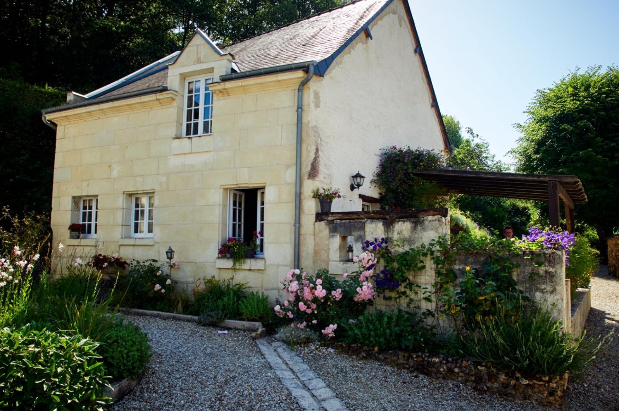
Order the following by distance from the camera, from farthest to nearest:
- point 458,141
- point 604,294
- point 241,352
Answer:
point 458,141 > point 604,294 > point 241,352

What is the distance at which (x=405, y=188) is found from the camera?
9.20 m

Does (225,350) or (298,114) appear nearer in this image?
(225,350)

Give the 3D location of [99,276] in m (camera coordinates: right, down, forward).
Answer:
(-2.71, 0.91, 5.44)

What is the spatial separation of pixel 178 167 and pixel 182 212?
91 cm

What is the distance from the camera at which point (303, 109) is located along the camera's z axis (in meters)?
7.38

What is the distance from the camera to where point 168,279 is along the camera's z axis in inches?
314

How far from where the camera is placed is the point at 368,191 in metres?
9.17

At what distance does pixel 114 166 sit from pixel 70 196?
1521 mm

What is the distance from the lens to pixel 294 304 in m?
6.25

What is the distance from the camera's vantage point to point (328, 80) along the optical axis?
7.79 metres

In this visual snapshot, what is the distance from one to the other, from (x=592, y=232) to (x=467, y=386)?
26709 millimetres

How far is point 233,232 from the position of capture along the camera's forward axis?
8.30 metres

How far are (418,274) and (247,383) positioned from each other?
8.85ft

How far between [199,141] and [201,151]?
20 centimetres

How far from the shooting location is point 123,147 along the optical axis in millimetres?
9153

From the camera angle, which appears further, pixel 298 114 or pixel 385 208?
pixel 385 208

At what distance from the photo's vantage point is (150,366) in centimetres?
459

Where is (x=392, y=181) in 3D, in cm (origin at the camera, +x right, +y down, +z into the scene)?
(180, -52, 924)

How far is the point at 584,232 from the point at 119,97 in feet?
79.8

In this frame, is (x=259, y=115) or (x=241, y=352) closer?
(x=241, y=352)

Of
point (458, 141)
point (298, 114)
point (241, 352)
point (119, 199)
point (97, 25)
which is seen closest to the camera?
point (241, 352)

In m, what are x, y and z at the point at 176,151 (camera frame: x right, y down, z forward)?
(-2.65, -1.07, 8.48)
